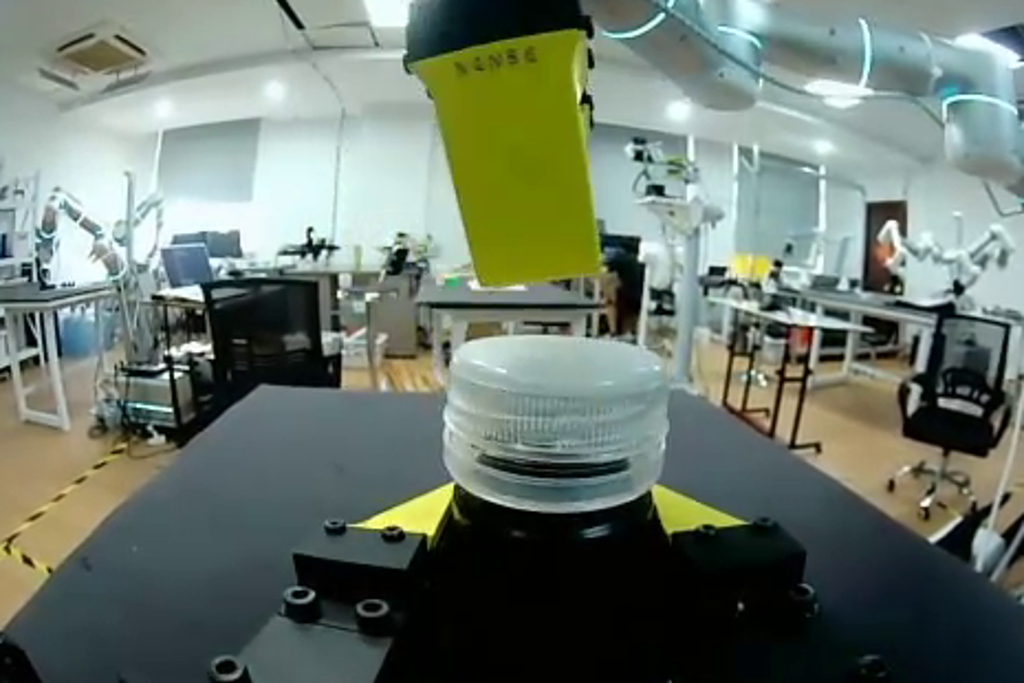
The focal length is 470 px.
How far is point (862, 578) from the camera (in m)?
0.242
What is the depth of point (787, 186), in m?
4.945
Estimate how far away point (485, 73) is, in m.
0.080
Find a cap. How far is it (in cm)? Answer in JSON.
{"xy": [558, 419], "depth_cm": 7.4}
